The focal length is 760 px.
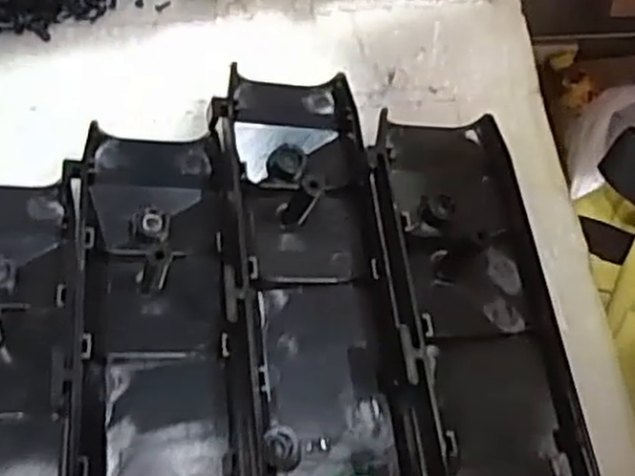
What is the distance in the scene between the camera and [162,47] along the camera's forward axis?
1.031ft

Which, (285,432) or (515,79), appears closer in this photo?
(285,432)

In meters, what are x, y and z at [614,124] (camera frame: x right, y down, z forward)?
(0.404, -0.155, 1.045)

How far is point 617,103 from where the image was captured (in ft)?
3.31

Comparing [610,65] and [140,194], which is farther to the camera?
[610,65]

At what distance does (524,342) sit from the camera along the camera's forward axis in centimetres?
26.5

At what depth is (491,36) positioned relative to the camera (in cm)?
32.7

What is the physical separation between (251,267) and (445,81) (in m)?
0.12

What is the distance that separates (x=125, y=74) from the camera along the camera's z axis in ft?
1.01

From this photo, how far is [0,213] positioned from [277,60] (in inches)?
4.99

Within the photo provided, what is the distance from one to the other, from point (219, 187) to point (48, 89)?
85 millimetres

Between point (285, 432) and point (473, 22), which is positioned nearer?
point (285, 432)

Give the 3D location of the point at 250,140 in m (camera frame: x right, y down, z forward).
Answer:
(-0.026, -0.037, 0.288)

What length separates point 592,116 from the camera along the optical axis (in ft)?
3.33

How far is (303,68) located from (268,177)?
0.190 ft

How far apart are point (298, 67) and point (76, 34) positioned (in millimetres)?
95

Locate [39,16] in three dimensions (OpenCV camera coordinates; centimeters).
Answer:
(-11.6, -9.3, 31.0)

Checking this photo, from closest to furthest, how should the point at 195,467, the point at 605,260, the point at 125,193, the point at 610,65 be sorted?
the point at 195,467
the point at 125,193
the point at 605,260
the point at 610,65

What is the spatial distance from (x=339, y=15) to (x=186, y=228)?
4.70 inches

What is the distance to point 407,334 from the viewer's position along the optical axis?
24.5cm

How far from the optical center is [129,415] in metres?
0.25

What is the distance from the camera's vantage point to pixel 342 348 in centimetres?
26.4

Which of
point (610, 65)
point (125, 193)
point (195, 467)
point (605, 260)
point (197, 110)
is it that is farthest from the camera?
point (610, 65)
